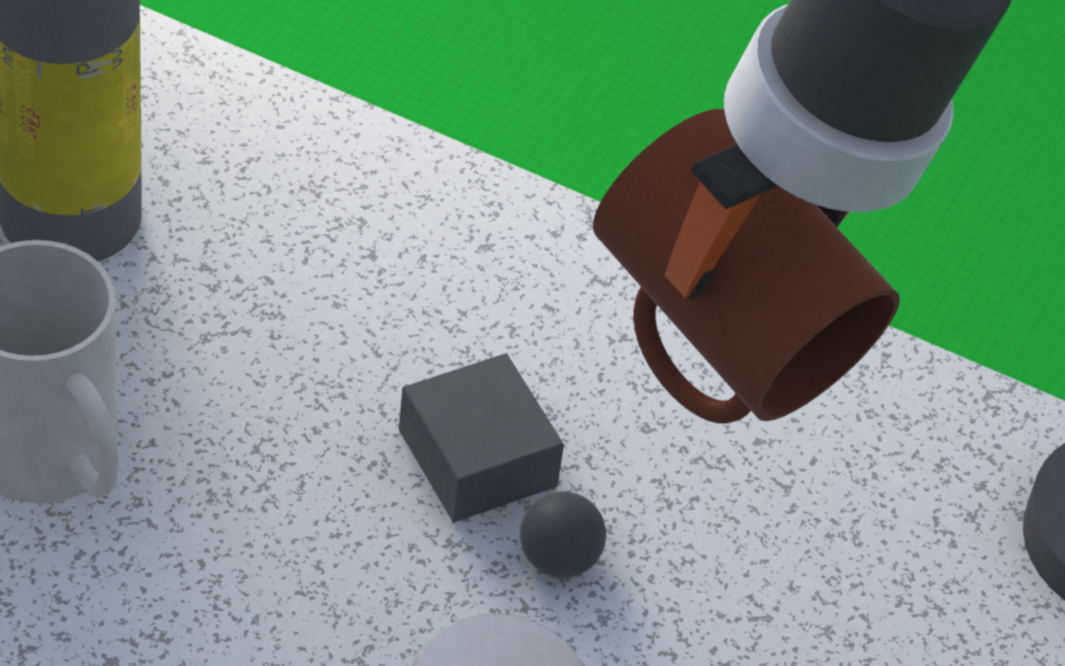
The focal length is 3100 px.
the mug @ (x=747, y=286) vs the box @ (x=480, y=437), which is further away Answer: The box
How far apart, point to point, are the mug @ (x=747, y=286) and the spot at pixel (x=556, y=431) in meters? Answer: 0.33 m
I'd like to know which is nearer the camera: the ball @ (x=562, y=534) or the spot at pixel (x=147, y=0). Answer: The ball @ (x=562, y=534)
Is the spot at pixel (x=931, y=111) further away from the camera than the spot at pixel (x=415, y=444)? Answer: No
Estimate depth: the spot at pixel (x=101, y=216). In meters, please. Answer: 1.62 m
Compute the depth of the spot at pixel (x=556, y=431) in camera coordinates. In meters, please. Answer: 1.55 m
How far away does the spot at pixel (x=37, y=21) sit from the point where this was shot in meters? Answer: 1.51 m
